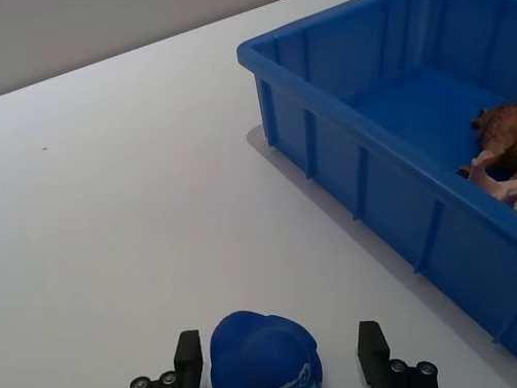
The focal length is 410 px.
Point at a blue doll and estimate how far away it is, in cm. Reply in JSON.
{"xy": [266, 367], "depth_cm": 14.2}
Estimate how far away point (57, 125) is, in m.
0.357
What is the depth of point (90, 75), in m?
0.420
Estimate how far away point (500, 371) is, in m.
0.170
